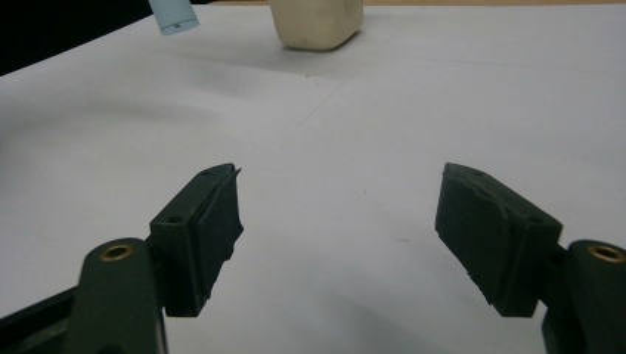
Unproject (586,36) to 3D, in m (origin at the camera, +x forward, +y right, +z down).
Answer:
(0.272, 0.234, -0.120)

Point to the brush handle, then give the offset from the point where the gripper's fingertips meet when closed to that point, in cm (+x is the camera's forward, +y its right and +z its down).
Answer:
[176, 16], offset (13.2, -11.3, -12.9)

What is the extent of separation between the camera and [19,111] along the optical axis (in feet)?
1.16

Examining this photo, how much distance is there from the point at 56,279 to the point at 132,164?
9.5cm

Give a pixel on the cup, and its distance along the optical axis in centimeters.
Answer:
[318, 24], 31.3 centimeters

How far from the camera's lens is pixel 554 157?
0.18m

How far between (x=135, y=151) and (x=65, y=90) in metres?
0.22

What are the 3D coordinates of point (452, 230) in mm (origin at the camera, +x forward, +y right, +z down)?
(92, 40, 16)

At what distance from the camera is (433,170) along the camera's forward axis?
0.18 m

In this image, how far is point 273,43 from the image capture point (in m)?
0.39

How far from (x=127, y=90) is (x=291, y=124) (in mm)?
221

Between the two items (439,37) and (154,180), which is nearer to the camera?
(154,180)

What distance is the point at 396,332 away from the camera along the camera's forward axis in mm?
123

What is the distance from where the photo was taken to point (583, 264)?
0.06 m

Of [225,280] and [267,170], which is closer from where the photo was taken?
[225,280]

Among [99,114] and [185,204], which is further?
[99,114]

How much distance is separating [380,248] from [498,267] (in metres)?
0.08

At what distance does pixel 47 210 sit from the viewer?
213mm

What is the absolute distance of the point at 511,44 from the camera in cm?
28.4
